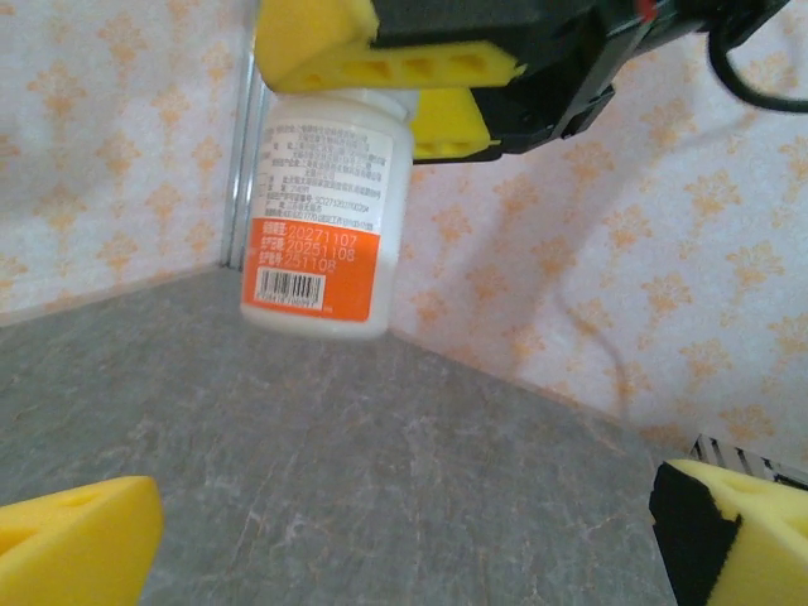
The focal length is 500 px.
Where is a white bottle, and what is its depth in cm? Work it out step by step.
Location: (335, 163)
Opposite edges: (309, 336), (345, 90)
Span in pixels = √((345 − 309)² + (336 − 90)²) = 249 px
Actual span ≈ 6.3 cm
Distance = focal length × actual span ÷ span in pixels = 500 × 6.3 ÷ 249 = 12.7 cm
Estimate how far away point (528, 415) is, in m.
0.569
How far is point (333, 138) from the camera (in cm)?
12.5
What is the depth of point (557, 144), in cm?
60.5
